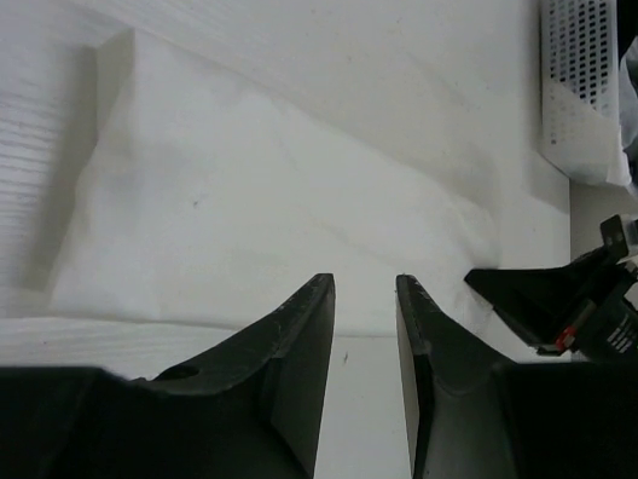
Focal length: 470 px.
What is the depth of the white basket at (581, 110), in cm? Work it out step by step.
Physical size ≈ 10.2 cm
Edges: (543, 65), (618, 60)
Size in the image = √((618 - 543)² + (65 - 60)²) = 75 px
Distance from the camera = focal length × physical size / size in the image = 470 × 10.2 / 75 = 63.9 cm
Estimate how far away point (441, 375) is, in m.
0.071
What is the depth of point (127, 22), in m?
0.203
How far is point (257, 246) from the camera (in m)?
0.257
